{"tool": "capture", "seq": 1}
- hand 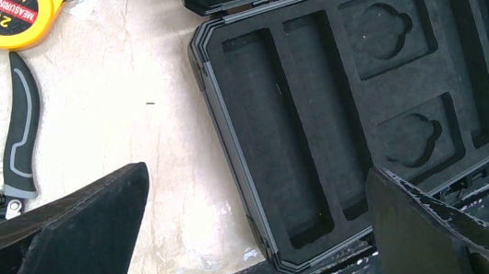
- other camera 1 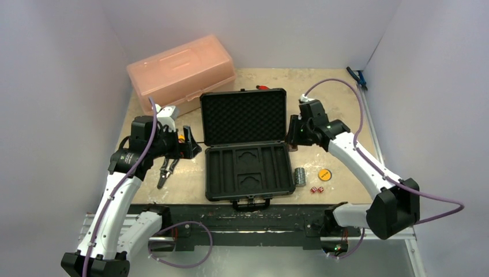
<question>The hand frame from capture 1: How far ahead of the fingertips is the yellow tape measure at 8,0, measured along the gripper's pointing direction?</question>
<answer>Along where the gripper points, the separation between its tips and the yellow tape measure at 8,0 is 0.15m.</answer>
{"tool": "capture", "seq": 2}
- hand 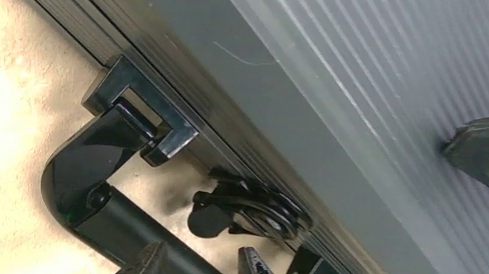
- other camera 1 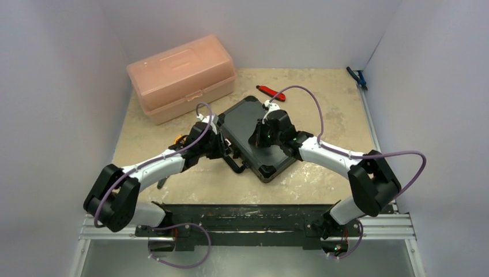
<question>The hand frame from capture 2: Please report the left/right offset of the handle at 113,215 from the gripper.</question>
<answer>Taken left-right from the claw, the handle at 113,215 is located 0.04m left.</answer>
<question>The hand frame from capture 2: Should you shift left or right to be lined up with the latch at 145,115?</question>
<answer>To line up with the latch at 145,115, the gripper must shift left.</answer>
